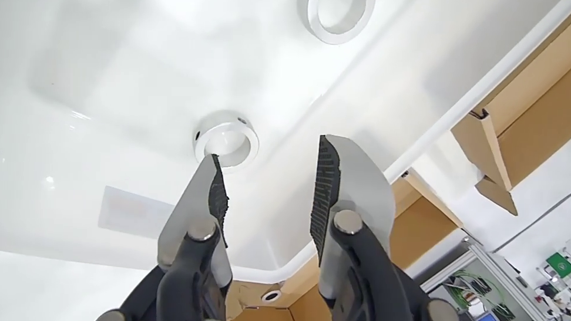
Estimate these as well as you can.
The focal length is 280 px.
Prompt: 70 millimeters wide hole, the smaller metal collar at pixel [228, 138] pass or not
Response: yes

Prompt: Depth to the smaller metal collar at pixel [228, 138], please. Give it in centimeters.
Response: Estimated at 23.1 centimeters.

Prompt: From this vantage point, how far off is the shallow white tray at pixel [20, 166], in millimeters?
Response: Its depth is about 186 millimeters.

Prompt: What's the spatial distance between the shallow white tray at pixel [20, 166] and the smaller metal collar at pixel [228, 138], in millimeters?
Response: Approximately 140 millimeters.

